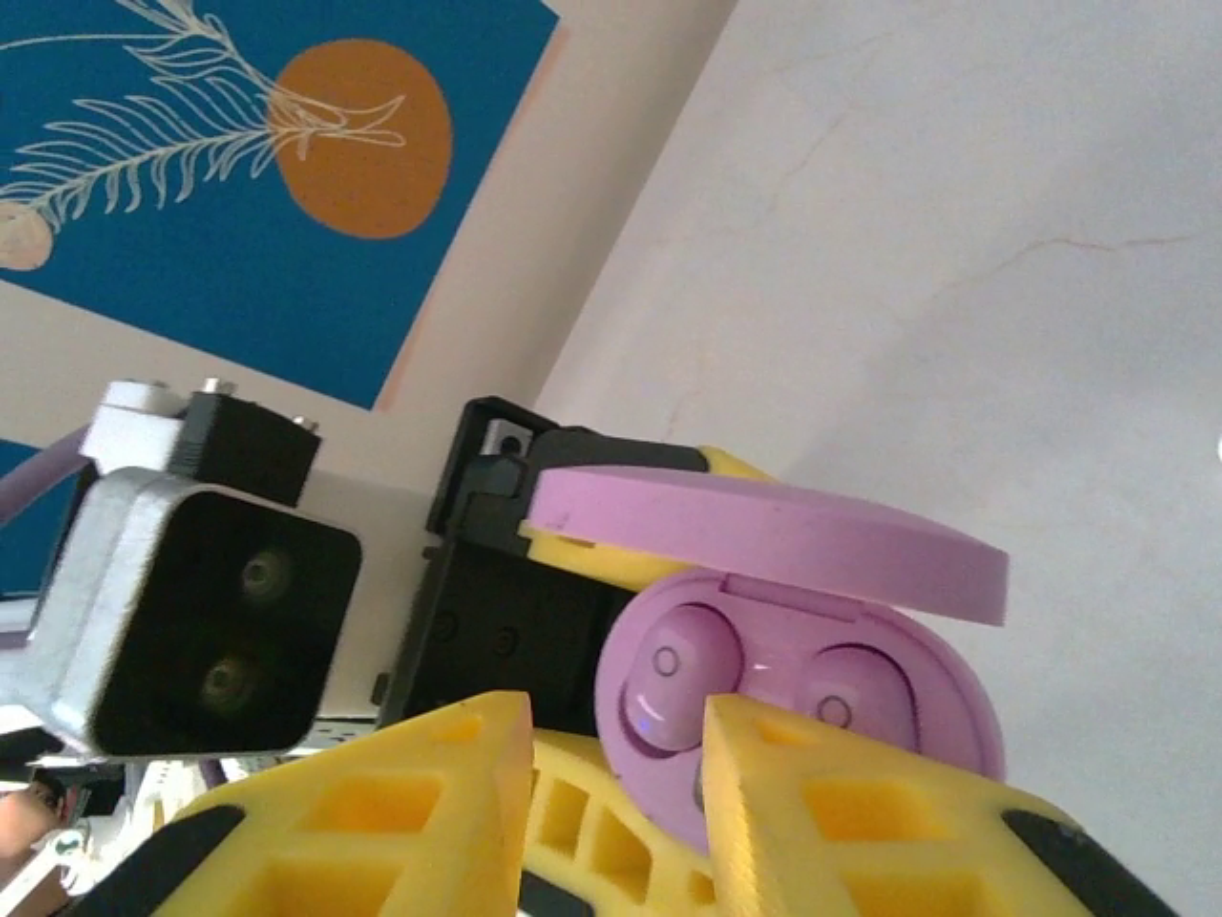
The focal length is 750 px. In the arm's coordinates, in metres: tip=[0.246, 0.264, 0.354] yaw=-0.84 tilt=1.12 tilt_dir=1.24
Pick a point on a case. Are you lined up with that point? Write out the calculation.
Case: at (764, 669)
Where the gripper would land if lowered straight down: (677, 733)
Offset right in the picture: about 0.012 m
Offset up in the picture: about 0.008 m
Picture right, in the arm's axes = (cos(yaw), sin(yaw)) = (cos(-0.84), sin(-0.84)) = (0.667, -0.745)
Picture up, in the arm's axes = (-sin(yaw), cos(yaw)) = (0.745, 0.667)
Move = offset right * picture right + offset up * picture up = 0.012 * (0.667, -0.745) + 0.008 * (0.745, 0.667) = (0.014, -0.004) m
New position = tip + move = (0.246, 0.264) + (0.014, -0.004) = (0.260, 0.260) m
Distance to move = sqrt(0.014^2 + (-0.004)^2) = 0.015 m
Lined up (within 0.02 m)? 0.015 < 0.02, so yes
